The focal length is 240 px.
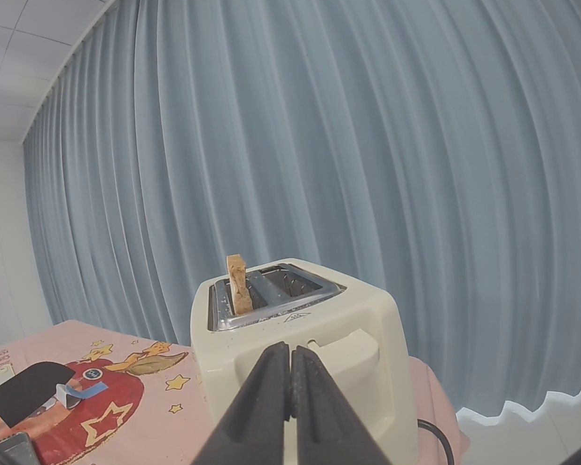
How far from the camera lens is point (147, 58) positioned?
3.351 ft

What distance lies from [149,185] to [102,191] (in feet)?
1.858

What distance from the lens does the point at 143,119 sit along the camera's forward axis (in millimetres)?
1048

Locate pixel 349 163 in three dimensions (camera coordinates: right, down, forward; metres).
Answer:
(0.189, -0.219, 0.745)

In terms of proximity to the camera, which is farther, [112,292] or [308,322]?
[112,292]

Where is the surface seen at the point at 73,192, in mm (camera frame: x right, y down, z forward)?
(-1706, -296, 1510)

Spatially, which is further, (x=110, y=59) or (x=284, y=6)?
(x=110, y=59)

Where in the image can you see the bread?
(237,284)

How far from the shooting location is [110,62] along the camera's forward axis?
115.4 cm

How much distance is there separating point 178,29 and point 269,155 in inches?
35.08

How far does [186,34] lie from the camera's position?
88.1 cm

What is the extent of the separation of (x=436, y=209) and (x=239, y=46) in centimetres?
97.2

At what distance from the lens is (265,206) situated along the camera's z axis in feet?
2.842

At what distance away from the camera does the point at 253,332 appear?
12.6 centimetres

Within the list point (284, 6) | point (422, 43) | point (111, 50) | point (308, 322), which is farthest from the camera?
point (111, 50)

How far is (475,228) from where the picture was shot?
0.650 metres

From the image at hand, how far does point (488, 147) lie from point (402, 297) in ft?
1.817

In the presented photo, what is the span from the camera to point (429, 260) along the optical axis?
0.725 meters

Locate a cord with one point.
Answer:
[450, 458]
